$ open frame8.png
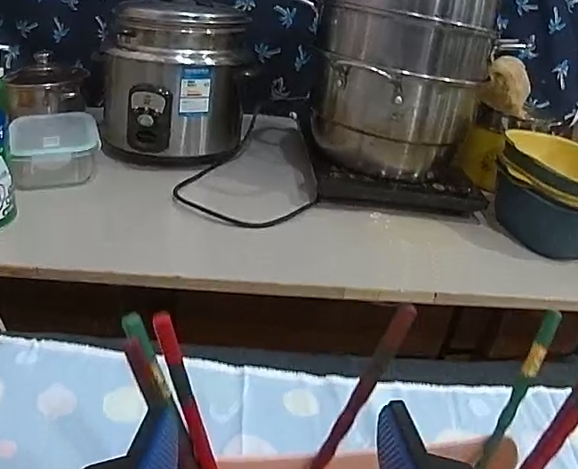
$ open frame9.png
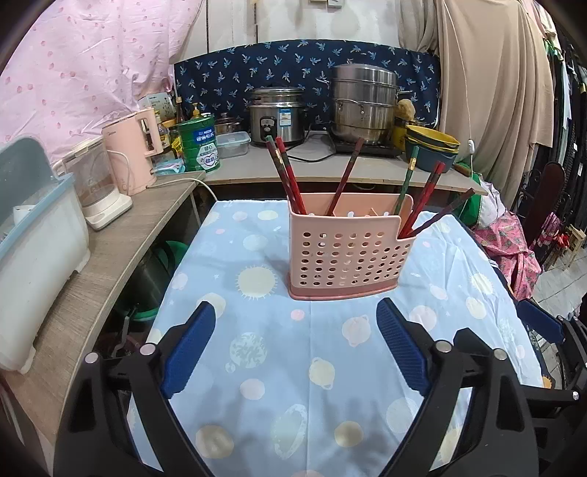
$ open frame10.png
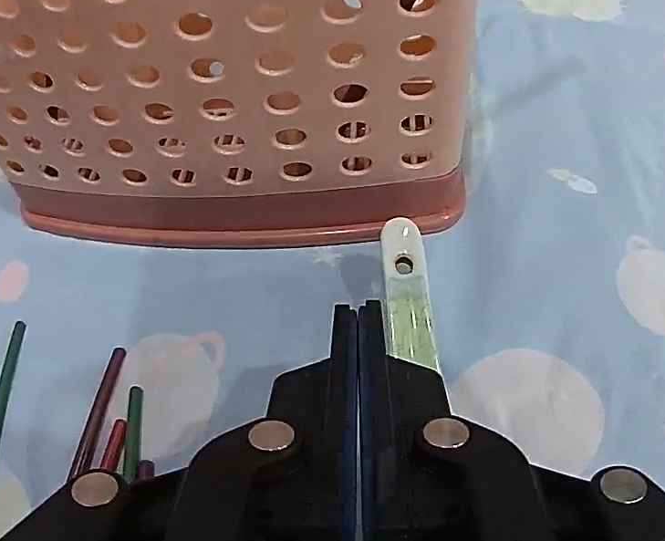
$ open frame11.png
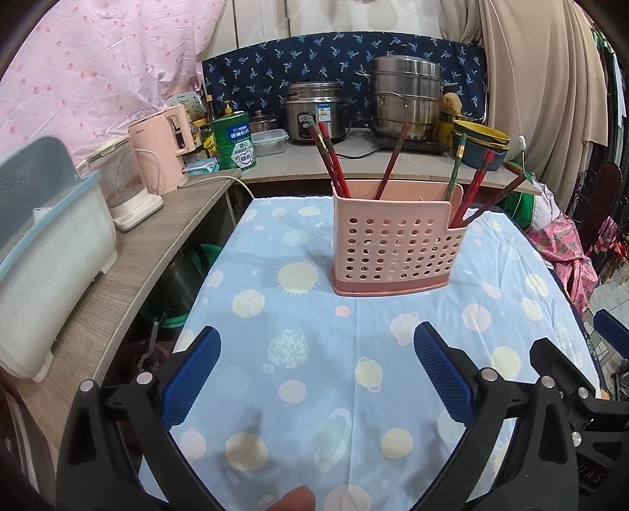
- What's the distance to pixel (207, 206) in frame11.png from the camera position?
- 50.5 cm
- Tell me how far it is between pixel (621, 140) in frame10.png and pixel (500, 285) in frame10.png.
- 8.8 cm
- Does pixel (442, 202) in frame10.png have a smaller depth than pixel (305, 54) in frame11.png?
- yes
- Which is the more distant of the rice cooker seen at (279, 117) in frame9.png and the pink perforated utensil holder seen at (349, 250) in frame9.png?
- the rice cooker
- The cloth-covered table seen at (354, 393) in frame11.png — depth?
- 23.1 cm
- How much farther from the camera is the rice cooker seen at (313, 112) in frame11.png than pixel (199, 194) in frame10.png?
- 60.9 cm
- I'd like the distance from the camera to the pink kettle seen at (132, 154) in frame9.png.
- 50.4 cm
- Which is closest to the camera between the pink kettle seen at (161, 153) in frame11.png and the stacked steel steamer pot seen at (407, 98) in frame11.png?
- the pink kettle
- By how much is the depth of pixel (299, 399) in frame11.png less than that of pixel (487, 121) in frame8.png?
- 71.9 cm
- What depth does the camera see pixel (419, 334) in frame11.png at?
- 10.4 cm
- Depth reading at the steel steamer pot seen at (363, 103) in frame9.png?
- 68.4 cm
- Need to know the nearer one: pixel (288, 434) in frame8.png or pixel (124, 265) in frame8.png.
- pixel (288, 434) in frame8.png
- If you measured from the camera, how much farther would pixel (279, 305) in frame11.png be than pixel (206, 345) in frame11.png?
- 23.4 cm
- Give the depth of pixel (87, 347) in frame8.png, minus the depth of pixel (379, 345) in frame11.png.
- 22.2 cm
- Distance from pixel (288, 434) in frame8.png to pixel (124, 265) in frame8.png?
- 28.9 cm
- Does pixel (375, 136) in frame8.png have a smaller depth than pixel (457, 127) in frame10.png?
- no
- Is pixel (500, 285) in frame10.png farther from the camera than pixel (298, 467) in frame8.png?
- no
